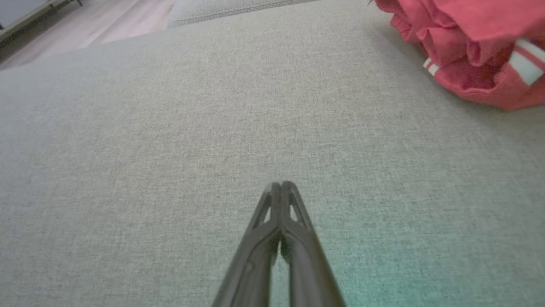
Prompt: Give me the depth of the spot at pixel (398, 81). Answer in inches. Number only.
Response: 7.7

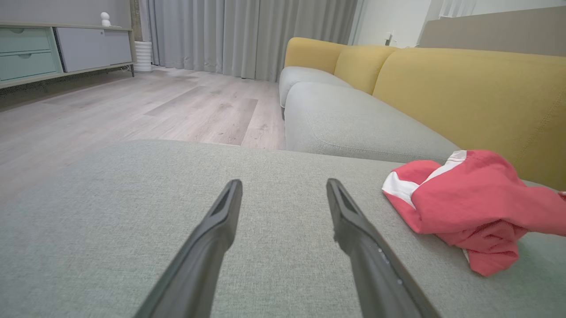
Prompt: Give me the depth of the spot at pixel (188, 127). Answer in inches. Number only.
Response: 54.7

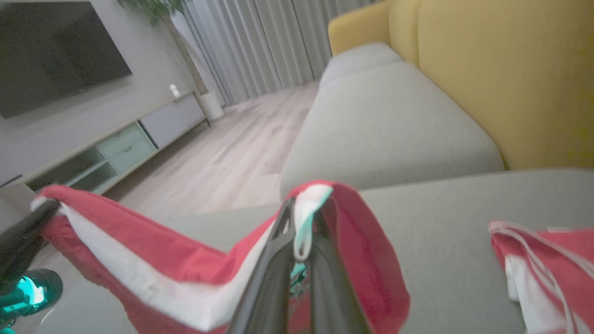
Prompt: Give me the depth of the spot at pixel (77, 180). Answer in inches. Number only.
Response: 65.2

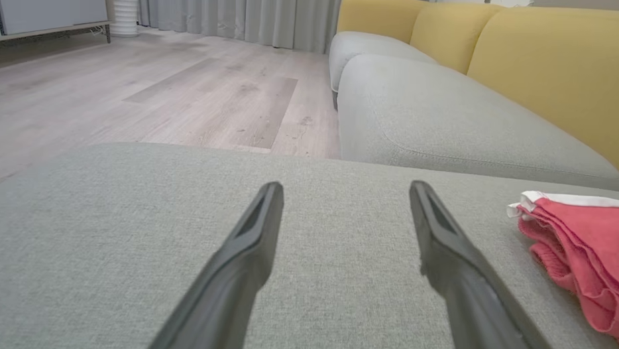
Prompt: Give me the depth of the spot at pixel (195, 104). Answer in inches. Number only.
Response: 63.2

